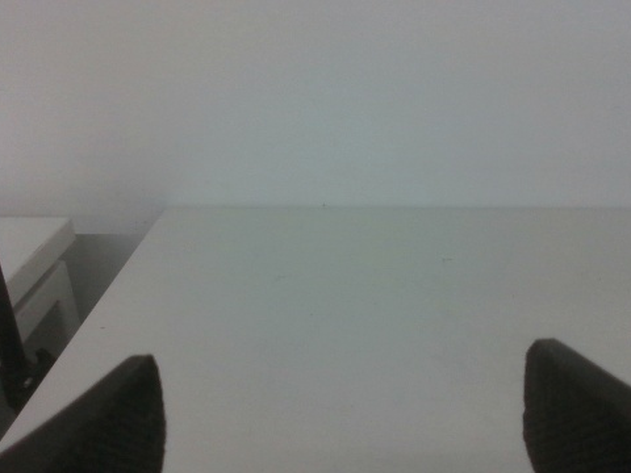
1. Camera distance of the surface at (358, 352) (centimeters)? Leave out the unit.
41.9
2. I want to know how far the surface at (75, 296) is from the camera. (in centimeters) Leave out the unit.
72.3
3. Let me check the distance from the surface at (99, 372) to the surface at (233, 171). (in centimeters) Leave out the unit.
28.9
